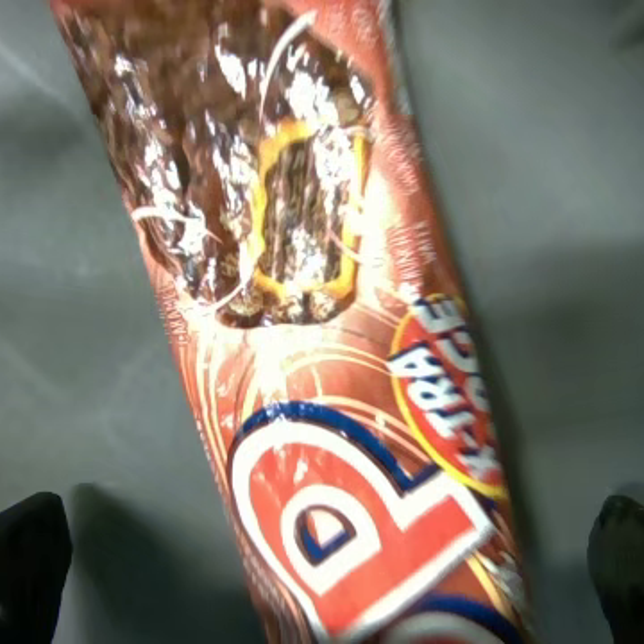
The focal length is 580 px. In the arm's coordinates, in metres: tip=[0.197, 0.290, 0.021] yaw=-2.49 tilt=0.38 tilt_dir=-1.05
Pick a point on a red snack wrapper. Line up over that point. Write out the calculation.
Red snack wrapper: pixel (244, 88)
Spot straight below the gripper: (319, 528)
Error right in the image ≈ -0.011 m
Error up in the image ≈ 0.068 m
Image right, in the arm's axes = (cos(yaw), sin(yaw)) = (cos(-2.49), sin(-2.49)) = (-0.795, -0.606)
Image up, in the arm's axes = (-sin(yaw), cos(yaw)) = (0.606, -0.795)
Move = error right · image right + error up · image up = -0.011 · (-0.795, -0.606) + 0.068 · (0.606, -0.795) = (0.050, -0.047) m
Target = tip + move = (0.197, 0.290) + (0.050, -0.047) = (0.247, 0.243) m
Length of the move = √(0.050² + (-0.047)²) = 0.069 m
Lined up already (within 0.02 m)? 0.069 ≥ 0.02, so no
